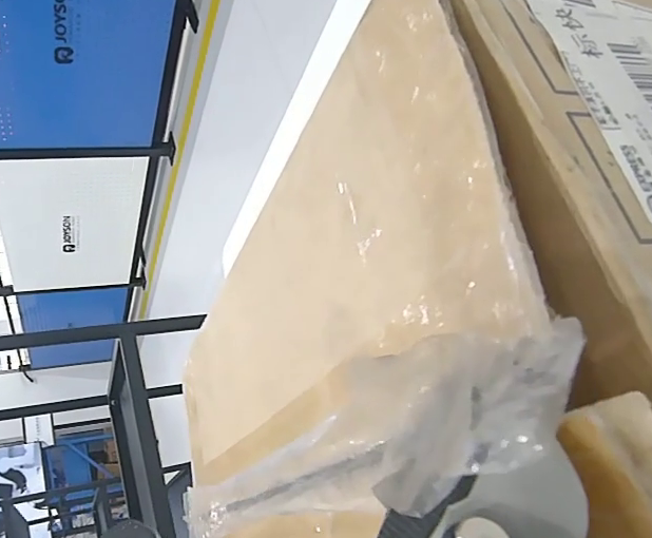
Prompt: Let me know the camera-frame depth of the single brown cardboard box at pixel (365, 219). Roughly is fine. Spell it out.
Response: one hundred sixty-five millimetres

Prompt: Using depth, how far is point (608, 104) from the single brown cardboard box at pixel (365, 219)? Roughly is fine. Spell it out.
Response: sixty-four millimetres

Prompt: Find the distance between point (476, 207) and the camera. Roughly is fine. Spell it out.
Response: one hundred twenty-nine millimetres

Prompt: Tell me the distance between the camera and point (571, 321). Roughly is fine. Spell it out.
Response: one hundred thirteen millimetres

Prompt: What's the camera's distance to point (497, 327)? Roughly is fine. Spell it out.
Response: one hundred twenty-one millimetres

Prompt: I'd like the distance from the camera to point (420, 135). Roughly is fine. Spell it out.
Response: one hundred forty-five millimetres

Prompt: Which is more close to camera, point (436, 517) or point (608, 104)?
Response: point (436, 517)

